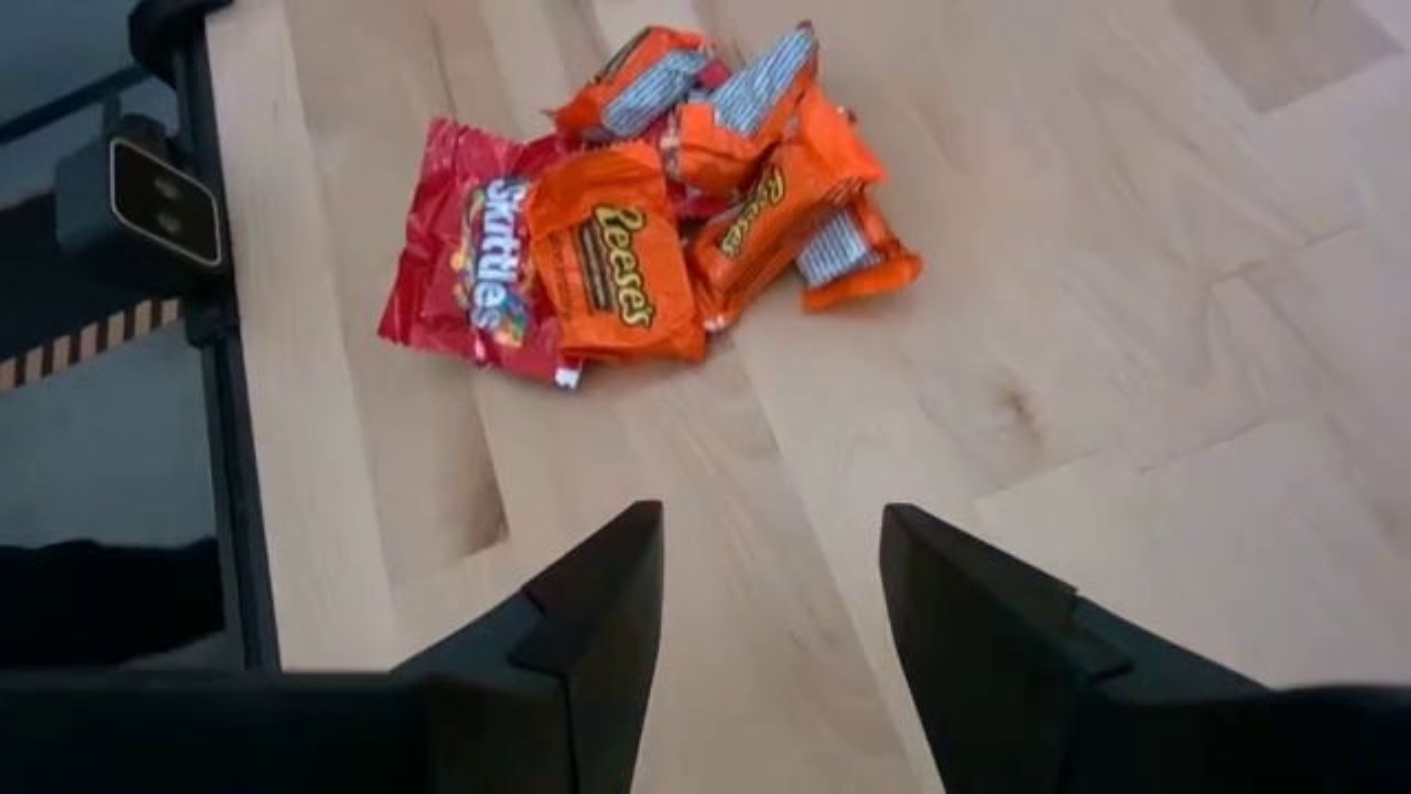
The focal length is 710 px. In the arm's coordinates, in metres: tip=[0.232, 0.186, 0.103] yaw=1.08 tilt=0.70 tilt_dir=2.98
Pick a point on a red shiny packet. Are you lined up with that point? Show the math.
Red shiny packet: pixel (468, 309)
Going straight down, the gripper lands at: (849, 569)
Error right in the image ≈ -0.125 m
Error up in the image ≈ 0.091 m
Image right, in the arm's axes = (cos(yaw), sin(yaw)) = (cos(1.08), sin(1.08)) = (0.471, 0.882)
Image up, in the arm's axes = (-sin(yaw), cos(yaw)) = (-0.882, 0.471)
Move = error right · image right + error up · image up = -0.125 · (0.471, 0.882) + 0.091 · (-0.882, 0.471) = (-0.139, -0.067) m
New position = tip + move = (0.232, 0.186) + (-0.139, -0.067) = (0.093, 0.119) m
Length of the move = √((-0.139)² + (-0.067)²) = 0.154 m
Lined up (within 0.02 m)? 0.154 ≥ 0.02, so no
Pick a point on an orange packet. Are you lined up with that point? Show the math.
Orange packet: pixel (854, 263)
Going straight down, the gripper lands at: (849, 569)
Error right in the image ≈ 0.008 m
Error up in the image ≈ 0.097 m
Image right, in the arm's axes = (cos(yaw), sin(yaw)) = (cos(1.08), sin(1.08)) = (0.471, 0.882)
Image up, in the arm's axes = (-sin(yaw), cos(yaw)) = (-0.882, 0.471)
Move = error right · image right + error up · image up = 0.008 · (0.471, 0.882) + 0.097 · (-0.882, 0.471) = (-0.082, 0.053) m
New position = tip + move = (0.232, 0.186) + (-0.082, 0.053) = (0.150, 0.239) m
Length of the move = √((-0.082)² + 0.053²) = 0.098 m
Lined up (within 0.02 m)? 0.098 ≥ 0.02, so no
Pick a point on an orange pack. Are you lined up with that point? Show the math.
Orange pack: pixel (605, 241)
Going straight down, the gripper lands at: (849, 569)
Error right in the image ≈ -0.076 m
Error up in the image ≈ 0.112 m
Image right, in the arm's axes = (cos(yaw), sin(yaw)) = (cos(1.08), sin(1.08)) = (0.471, 0.882)
Image up, in the arm's axes = (-sin(yaw), cos(yaw)) = (-0.882, 0.471)
Move = error right · image right + error up · image up = -0.076 · (0.471, 0.882) + 0.112 · (-0.882, 0.471) = (-0.135, -0.014) m
New position = tip + move = (0.232, 0.186) + (-0.135, -0.014) = (0.097, 0.172) m
Length of the move = √((-0.135)² + (-0.014)²) = 0.136 m
Lined up (within 0.02 m)? 0.136 ≥ 0.02, so no
